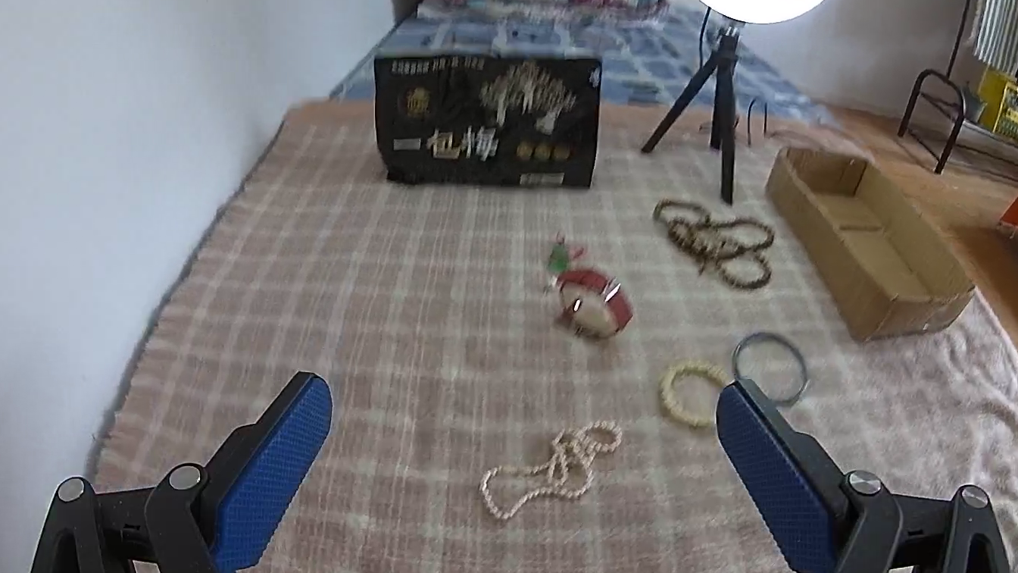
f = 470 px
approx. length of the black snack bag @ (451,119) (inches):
9.3
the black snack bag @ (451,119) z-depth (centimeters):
47.9
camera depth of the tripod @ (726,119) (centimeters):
49.5
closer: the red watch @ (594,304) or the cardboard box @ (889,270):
red watch
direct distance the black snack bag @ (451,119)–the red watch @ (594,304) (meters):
0.258
